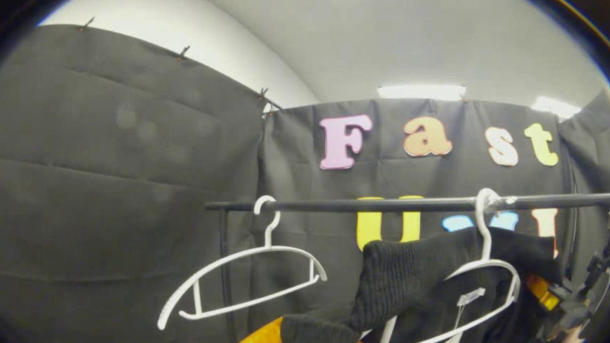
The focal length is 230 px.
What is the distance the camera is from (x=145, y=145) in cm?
74.1

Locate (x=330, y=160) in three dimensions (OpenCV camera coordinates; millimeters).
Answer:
(135, -69, 1192)

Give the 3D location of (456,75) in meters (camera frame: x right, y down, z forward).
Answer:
(1.833, -1.394, 2.099)

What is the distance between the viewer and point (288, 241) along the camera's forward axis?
106.3cm

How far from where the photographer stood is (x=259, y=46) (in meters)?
2.213

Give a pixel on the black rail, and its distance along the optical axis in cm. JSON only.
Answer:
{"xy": [396, 205], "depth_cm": 26.3}

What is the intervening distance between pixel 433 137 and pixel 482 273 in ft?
3.372

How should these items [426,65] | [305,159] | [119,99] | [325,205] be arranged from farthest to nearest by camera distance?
[426,65], [305,159], [119,99], [325,205]

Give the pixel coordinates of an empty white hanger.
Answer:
(245, 276)

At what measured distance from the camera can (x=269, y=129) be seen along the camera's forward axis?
1.388 metres

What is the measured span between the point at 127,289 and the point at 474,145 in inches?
64.00

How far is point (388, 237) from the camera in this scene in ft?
3.009

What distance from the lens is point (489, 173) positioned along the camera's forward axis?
0.792m

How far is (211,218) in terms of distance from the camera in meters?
0.942

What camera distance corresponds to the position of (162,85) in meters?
0.845

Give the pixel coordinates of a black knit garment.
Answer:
(410,276)

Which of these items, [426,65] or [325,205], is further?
[426,65]

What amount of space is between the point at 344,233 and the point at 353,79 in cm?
260.5

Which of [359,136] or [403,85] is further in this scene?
[403,85]

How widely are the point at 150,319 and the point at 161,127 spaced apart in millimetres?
898
